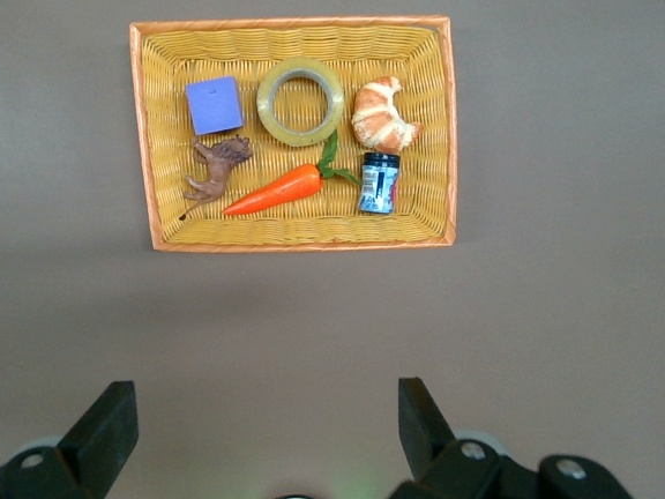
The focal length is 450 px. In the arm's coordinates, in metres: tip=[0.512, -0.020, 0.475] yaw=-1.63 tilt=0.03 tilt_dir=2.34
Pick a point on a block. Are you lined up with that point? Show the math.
Block: pixel (215, 105)
Where the gripper would land: (293, 223)
Gap right in the image ≈ -0.094 m
Gap up in the image ≈ 0.150 m
Image right, in the arm's axes = (cos(yaw), sin(yaw)) = (cos(-1.63), sin(-1.63)) = (-0.059, -0.998)
Image up, in the arm's axes = (-sin(yaw), cos(yaw)) = (0.998, -0.059)
Move = gap right × image right + gap up × image up = -0.094 × (-0.059, -0.998) + 0.150 × (0.998, -0.059) = (0.155, 0.085) m
Target = tip + move = (0.512, -0.020) + (0.155, 0.085) = (0.667, 0.065) m
Length of the move = √(0.155² + 0.085²) = 0.177 m
Lined up (within 0.02 m)? 0.177 ≥ 0.02, so no
